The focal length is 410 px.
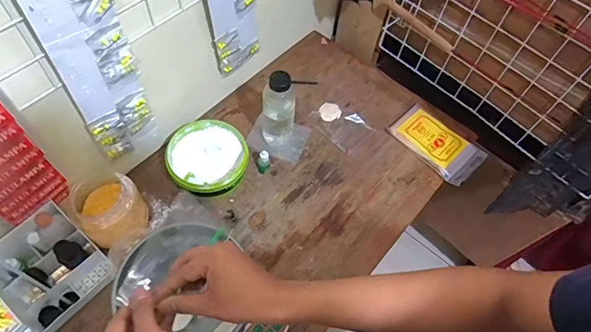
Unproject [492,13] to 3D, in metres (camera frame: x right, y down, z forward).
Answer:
(0.379, -0.294, 0.796)

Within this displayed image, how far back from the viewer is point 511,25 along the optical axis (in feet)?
2.599

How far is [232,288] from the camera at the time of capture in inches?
16.97

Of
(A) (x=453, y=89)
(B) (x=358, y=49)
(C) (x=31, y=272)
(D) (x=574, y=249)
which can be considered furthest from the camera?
(D) (x=574, y=249)

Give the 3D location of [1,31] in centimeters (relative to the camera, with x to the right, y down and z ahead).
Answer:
(-34.1, -15.7, 48.1)

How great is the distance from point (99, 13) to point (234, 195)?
41.9 centimetres

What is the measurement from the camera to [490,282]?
0.408m

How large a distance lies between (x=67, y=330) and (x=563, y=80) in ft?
3.231

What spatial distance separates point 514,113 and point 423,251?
79.3cm

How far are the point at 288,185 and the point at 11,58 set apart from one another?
1.672ft

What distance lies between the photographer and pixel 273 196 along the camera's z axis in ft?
2.751

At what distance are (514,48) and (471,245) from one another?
666 mm

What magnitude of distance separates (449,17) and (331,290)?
701mm

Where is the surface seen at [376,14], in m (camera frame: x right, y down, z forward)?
(0.198, -0.369, 1.007)

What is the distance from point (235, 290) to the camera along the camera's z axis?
16.95 inches

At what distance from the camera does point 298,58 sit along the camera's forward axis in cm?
100.9

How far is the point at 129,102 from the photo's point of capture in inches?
26.47

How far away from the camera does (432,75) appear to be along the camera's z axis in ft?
3.306

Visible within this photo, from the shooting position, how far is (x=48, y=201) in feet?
2.244

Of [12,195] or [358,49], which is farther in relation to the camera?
[358,49]

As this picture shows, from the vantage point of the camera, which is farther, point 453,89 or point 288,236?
point 453,89

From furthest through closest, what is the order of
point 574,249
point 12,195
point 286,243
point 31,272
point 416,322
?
point 574,249 → point 286,243 → point 31,272 → point 12,195 → point 416,322

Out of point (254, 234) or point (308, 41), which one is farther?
point (308, 41)
